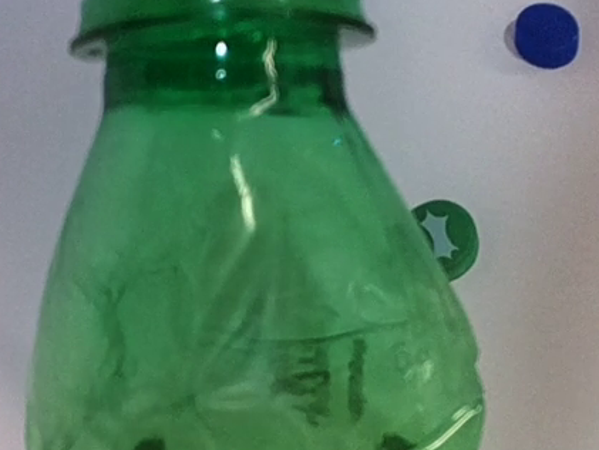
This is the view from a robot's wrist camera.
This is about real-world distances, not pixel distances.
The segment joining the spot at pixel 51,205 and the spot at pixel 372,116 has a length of 199 millimetres.
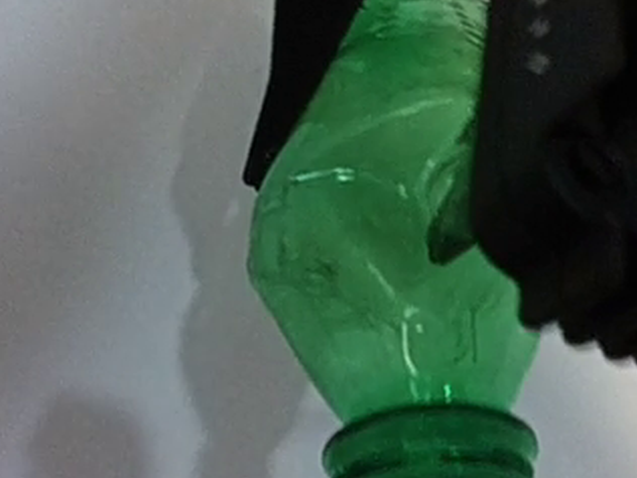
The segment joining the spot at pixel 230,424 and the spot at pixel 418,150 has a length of 179 millimetres.
